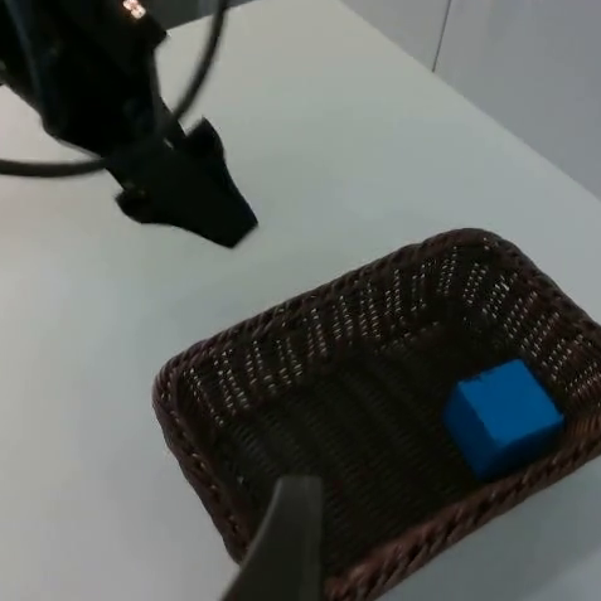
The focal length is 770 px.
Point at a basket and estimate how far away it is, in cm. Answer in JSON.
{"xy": [175, 400], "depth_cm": 48.5}
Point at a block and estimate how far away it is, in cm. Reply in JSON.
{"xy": [503, 418], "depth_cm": 48.9}
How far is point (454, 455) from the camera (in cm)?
53.4
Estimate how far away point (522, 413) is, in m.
0.492
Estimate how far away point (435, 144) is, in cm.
75.6
